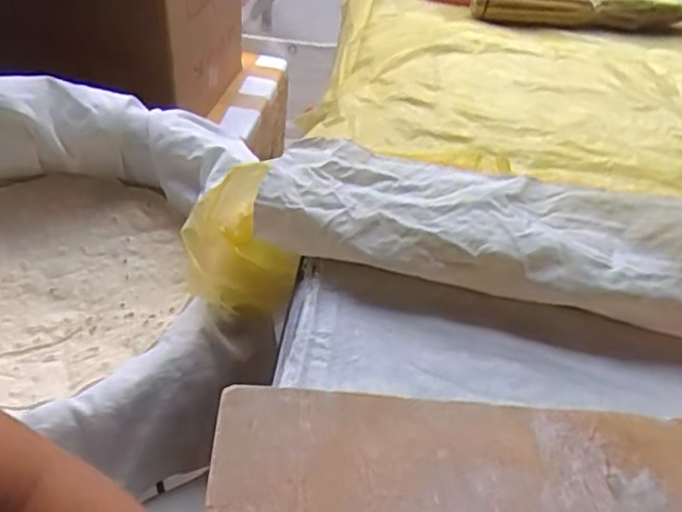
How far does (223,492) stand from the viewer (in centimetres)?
37.2

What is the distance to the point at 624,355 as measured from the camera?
1.644 feet

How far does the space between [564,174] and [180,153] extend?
0.41 m

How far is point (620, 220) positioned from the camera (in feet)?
1.77

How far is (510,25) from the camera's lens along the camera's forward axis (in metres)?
0.87

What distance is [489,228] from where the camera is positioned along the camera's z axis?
0.51 m

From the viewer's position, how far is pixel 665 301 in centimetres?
49.5

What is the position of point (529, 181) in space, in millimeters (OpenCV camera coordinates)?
(165, -65, 557)

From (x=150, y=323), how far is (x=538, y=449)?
38.3cm

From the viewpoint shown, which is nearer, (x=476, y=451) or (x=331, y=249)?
(x=476, y=451)

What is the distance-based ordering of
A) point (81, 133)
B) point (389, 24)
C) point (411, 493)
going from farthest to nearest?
point (389, 24) → point (81, 133) → point (411, 493)

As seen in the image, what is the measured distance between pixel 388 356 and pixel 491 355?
3.22 inches

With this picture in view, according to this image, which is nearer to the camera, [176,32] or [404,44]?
[404,44]

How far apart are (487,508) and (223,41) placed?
3.239 feet

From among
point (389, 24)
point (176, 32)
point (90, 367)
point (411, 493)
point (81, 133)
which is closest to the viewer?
point (411, 493)

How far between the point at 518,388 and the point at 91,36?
1.03 m

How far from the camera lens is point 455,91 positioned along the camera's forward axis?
2.217 feet

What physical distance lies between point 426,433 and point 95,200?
1.630ft

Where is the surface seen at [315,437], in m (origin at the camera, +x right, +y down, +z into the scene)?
(-0.017, 0.119, 0.407)

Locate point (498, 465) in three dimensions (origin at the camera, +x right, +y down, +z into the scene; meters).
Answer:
(0.101, 0.135, 0.409)

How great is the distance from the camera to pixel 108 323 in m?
0.63

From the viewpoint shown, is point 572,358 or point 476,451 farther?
point 572,358

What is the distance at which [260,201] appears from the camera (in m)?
0.52
